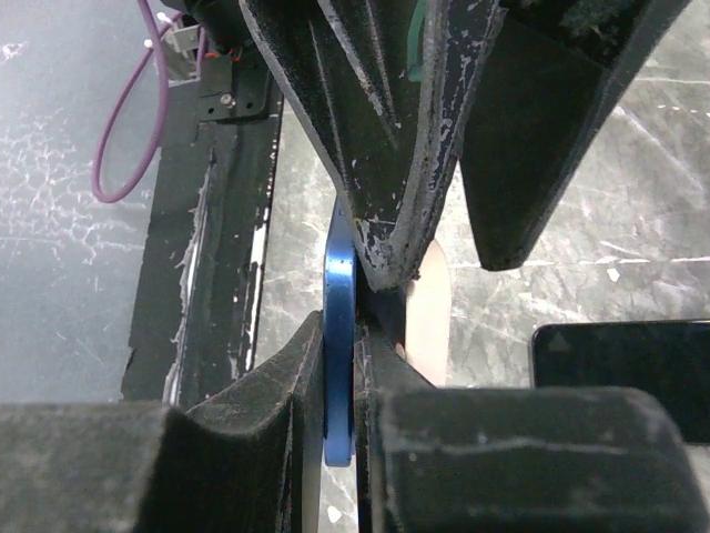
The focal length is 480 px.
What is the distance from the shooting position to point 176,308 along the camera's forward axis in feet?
1.315

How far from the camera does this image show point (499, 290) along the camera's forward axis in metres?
0.328

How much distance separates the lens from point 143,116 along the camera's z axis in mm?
475

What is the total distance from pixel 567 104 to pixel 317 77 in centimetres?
5.8

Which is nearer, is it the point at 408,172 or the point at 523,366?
the point at 408,172

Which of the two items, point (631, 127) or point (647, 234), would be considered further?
point (631, 127)

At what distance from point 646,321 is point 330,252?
0.824 ft

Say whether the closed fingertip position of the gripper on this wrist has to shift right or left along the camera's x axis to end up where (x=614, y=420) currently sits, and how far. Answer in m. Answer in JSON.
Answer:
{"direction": "right", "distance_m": 0.021}

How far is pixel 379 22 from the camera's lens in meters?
0.095

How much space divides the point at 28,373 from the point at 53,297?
7.1 centimetres

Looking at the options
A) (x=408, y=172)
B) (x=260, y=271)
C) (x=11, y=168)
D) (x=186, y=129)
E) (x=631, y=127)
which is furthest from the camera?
(x=11, y=168)

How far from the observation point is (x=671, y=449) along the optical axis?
1.25 inches

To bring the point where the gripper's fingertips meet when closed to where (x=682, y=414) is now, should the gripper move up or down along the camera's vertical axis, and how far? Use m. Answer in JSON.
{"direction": "down", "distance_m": 0.067}

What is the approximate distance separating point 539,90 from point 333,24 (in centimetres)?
5.2

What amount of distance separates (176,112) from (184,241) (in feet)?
0.444

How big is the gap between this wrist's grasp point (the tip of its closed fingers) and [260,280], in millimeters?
249

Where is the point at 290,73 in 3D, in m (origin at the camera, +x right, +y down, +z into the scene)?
(-0.015, -0.044, 0.110)

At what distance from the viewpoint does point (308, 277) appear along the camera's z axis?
376 millimetres

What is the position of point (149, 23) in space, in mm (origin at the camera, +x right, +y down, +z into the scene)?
(-214, -252, 499)

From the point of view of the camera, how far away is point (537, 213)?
0.121 m

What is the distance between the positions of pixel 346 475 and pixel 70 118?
0.459 m

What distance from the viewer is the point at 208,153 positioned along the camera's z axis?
1.425 ft

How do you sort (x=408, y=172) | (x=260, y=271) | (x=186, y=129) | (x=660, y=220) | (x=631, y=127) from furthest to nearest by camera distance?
(x=186, y=129) → (x=260, y=271) → (x=631, y=127) → (x=660, y=220) → (x=408, y=172)

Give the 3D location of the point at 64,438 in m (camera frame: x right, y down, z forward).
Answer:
(-0.020, 0.012, 0.033)

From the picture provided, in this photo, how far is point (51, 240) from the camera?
1.543 ft

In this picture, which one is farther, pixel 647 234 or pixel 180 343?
pixel 180 343

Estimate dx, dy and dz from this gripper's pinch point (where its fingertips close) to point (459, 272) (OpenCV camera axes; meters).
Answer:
(0.077, -0.014, 0.190)
